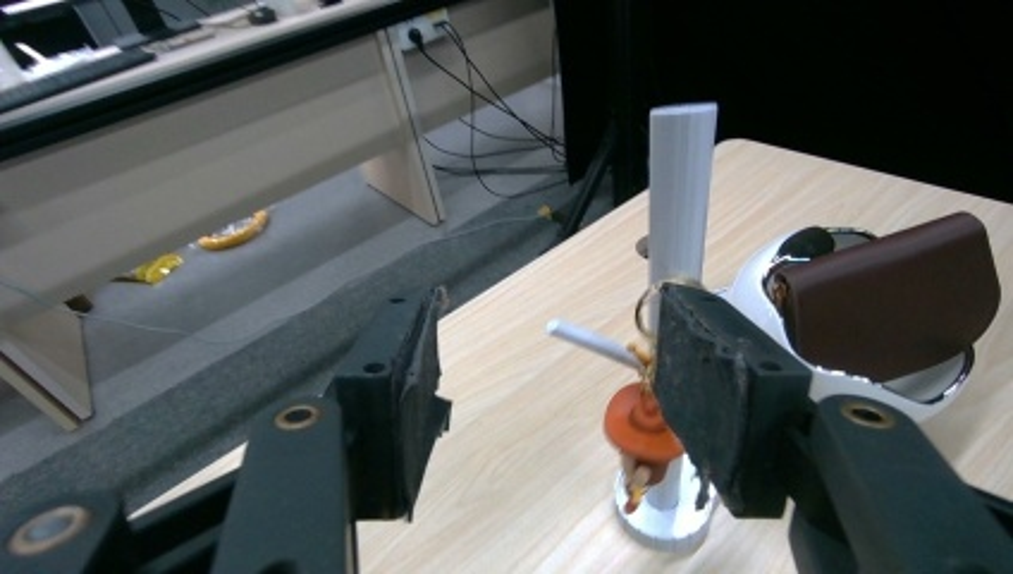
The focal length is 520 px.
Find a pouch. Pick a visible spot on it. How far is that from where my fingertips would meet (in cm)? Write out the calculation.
Where the fingertips would meet: pixel (550, 321), depth ≈ 11.4 cm
Pouch: pixel (892, 292), depth ≈ 27.8 cm
Forward = object depth − fingertip depth = 27.8 − 11.4 = 16.4 cm
Right of the fingertips ≈ 19.9 cm
Down from the fingertips ≈ -0.4 cm
Total distance = √(forward² + right² + down²) = √(16.4² + 19.9² + (-0.4)²) = 25.8 cm
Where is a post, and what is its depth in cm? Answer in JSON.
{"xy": [682, 180], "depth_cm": 16.7}
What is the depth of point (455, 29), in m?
1.442
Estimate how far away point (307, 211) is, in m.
2.114
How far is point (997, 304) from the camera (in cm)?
28.0
